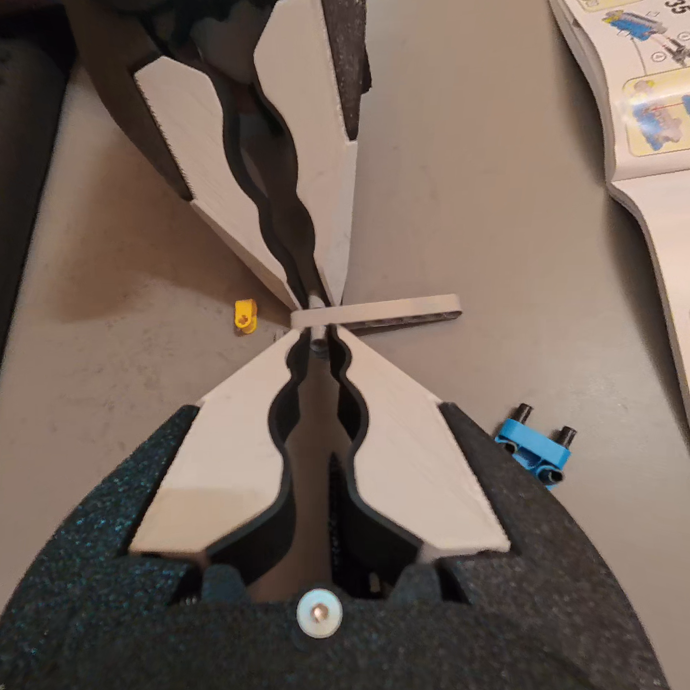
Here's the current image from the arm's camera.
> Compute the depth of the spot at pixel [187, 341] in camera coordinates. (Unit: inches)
Around 7.1 in
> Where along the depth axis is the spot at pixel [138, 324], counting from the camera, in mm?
Around 187 mm
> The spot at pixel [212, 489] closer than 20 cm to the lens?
Yes
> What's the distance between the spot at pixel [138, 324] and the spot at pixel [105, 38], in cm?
Around 11.1 cm
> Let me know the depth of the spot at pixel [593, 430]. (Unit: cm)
Around 14.5 cm
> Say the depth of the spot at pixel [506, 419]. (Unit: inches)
Around 5.7 in
